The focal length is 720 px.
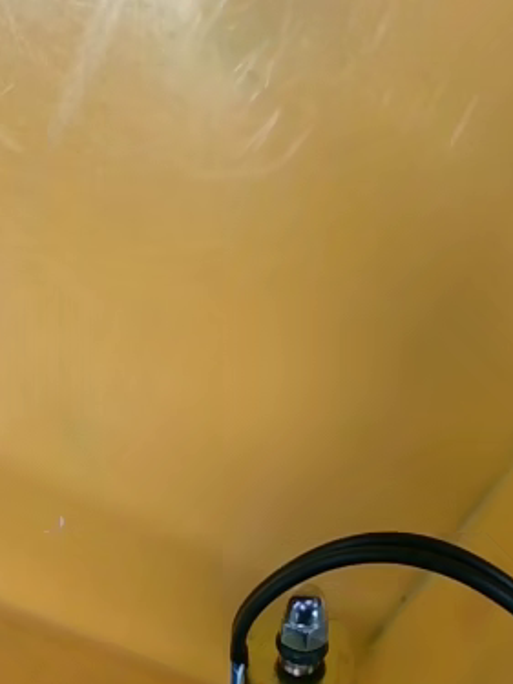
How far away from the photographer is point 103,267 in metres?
0.191

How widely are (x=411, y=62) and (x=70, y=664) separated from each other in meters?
0.204

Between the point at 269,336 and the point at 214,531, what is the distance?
0.066m

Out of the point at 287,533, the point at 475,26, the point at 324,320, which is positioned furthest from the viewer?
the point at 287,533

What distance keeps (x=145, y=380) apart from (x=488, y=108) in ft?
0.371

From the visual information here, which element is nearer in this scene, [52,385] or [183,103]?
[183,103]

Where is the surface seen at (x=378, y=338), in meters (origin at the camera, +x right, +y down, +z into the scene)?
(0.034, -0.001, 0.196)

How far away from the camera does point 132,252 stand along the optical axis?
0.621ft

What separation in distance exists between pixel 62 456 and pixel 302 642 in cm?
13.6

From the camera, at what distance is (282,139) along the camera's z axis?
17.9 cm

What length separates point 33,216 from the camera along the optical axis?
0.613 feet

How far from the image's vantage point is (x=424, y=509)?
215mm

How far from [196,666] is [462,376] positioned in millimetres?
134

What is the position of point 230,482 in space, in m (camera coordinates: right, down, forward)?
(-0.008, 0.042, 0.213)

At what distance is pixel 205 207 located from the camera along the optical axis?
18.5cm

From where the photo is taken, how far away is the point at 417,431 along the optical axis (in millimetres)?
206

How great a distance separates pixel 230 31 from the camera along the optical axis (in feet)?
0.562

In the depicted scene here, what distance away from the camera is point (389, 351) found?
19.7cm

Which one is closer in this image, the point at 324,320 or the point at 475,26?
the point at 475,26

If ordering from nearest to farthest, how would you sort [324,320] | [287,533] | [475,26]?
[475,26] → [324,320] → [287,533]

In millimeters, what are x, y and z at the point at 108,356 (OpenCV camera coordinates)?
(-40, 4, 199)

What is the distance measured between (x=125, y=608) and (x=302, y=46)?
0.572 feet

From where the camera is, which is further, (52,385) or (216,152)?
(52,385)
